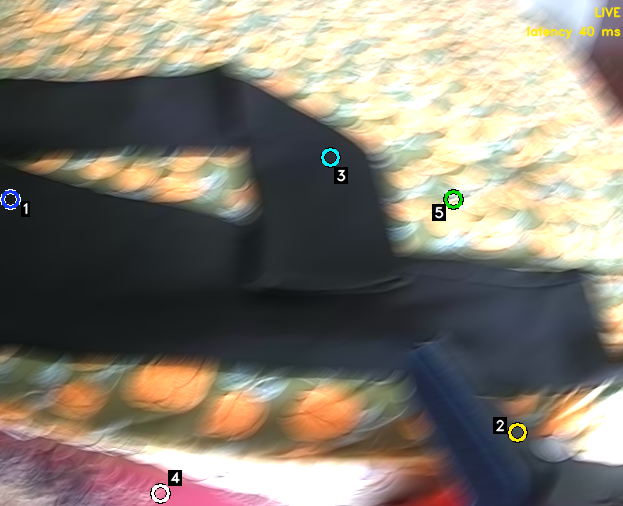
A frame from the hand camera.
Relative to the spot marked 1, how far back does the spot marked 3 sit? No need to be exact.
approx. 0.10 m
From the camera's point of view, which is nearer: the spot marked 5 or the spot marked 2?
the spot marked 2
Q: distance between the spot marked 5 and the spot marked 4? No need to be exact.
approx. 0.60 m
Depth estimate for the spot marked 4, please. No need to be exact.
approx. 0.66 m
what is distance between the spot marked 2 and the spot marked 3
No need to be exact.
approx. 0.43 m
